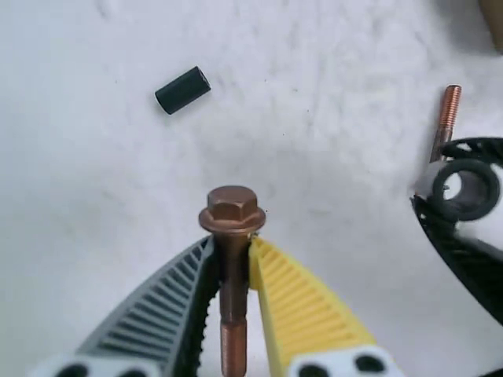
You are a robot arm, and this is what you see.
Quick check: width of the loose sleeve? Report lengths in metres. Round it. Just the number.
Answer: 0.02
How much does the loose sleeve measure along its longest side? Report lengths in metres. Round it. Just the number.
Answer: 0.04
Tell me how far it is between the loose bolt at column 446, row 117 and the loose sleeve at column 181, row 89. Report lengths in metres. Round it. Just the number.
Answer: 0.18
